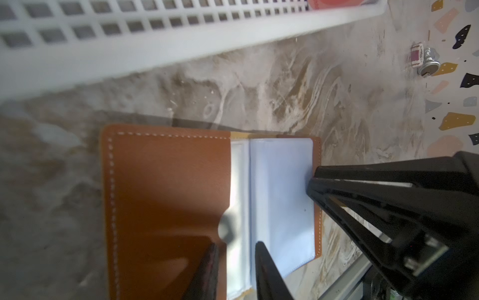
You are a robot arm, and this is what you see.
what correction lines the end effector up with the white basket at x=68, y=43? horizontal and vertical
(Unit: cm) Just the number. Use signs: + is right and up.
-6.2, 9.5
Along the line the hand is pointing, how far ahead of the fingertips does the white basket lie in cm? Just the number.
1.4
